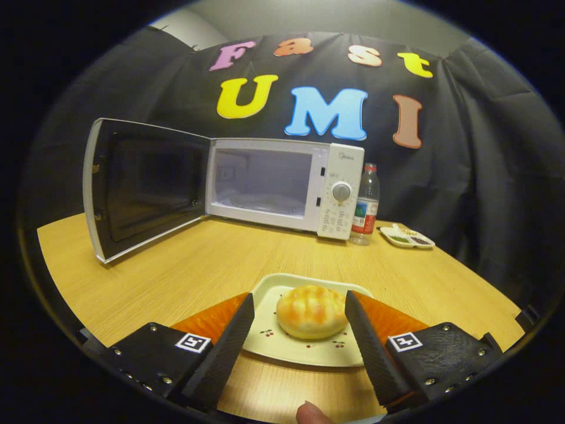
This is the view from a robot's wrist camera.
1. quick check: pixel (x=184, y=247) or pixel (x=259, y=78) closer to cam?
pixel (x=184, y=247)
2. Would you say pixel (x=181, y=99) or pixel (x=399, y=188) is farther from the camera?
pixel (x=181, y=99)
3. checking depth order, pixel (x=358, y=257) or pixel (x=309, y=337) nearer the camera?
pixel (x=309, y=337)
